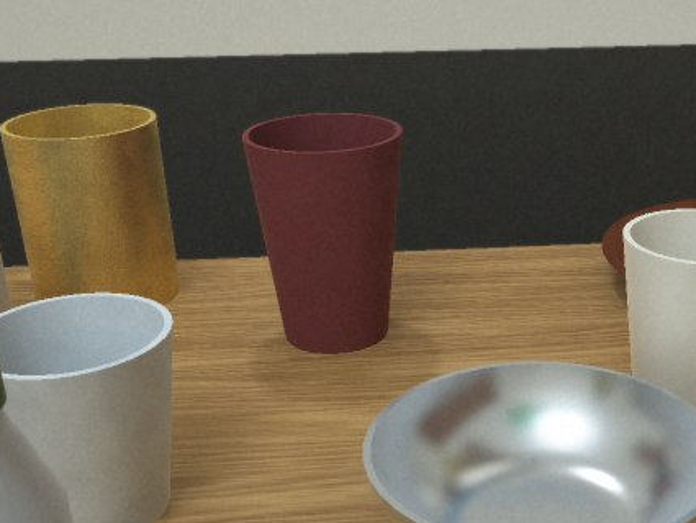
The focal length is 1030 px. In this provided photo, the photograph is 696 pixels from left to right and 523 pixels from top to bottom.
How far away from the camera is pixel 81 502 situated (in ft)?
1.324

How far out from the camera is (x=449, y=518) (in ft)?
1.329

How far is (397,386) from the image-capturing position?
1.713 ft

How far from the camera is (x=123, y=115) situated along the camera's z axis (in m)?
0.654

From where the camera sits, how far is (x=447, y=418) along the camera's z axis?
44.0cm

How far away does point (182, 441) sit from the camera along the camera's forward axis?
485mm

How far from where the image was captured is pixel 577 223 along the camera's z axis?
2.578 metres

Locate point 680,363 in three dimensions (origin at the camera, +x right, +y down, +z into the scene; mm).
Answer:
(145, 44, 434)

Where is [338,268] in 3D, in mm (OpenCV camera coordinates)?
(-5, 4, 537)

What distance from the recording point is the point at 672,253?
18.77 inches

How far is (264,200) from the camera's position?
53.7 cm
